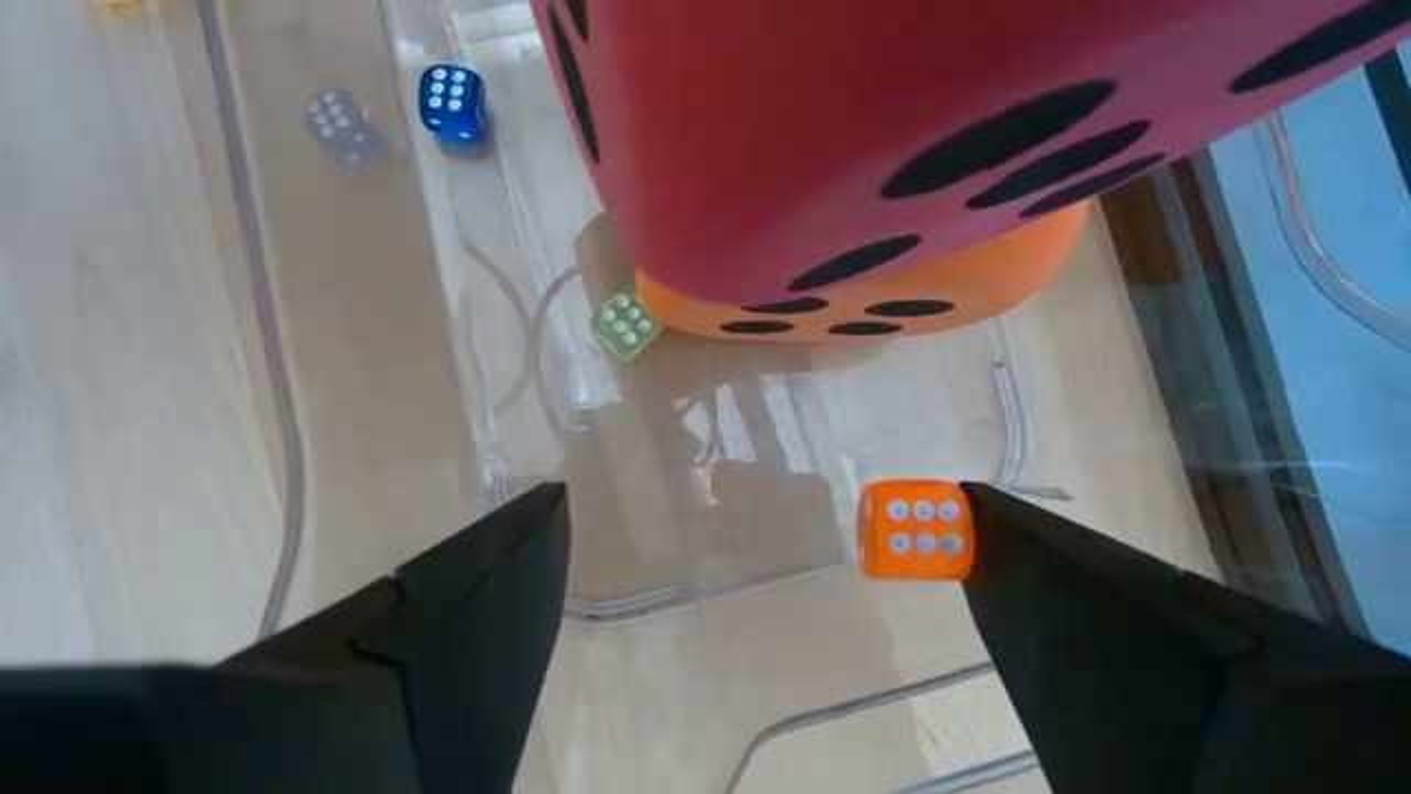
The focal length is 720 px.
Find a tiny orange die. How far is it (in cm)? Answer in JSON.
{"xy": [913, 510], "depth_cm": 9.8}
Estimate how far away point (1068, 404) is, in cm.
20.1
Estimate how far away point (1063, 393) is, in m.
0.201
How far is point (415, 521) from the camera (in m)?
0.179
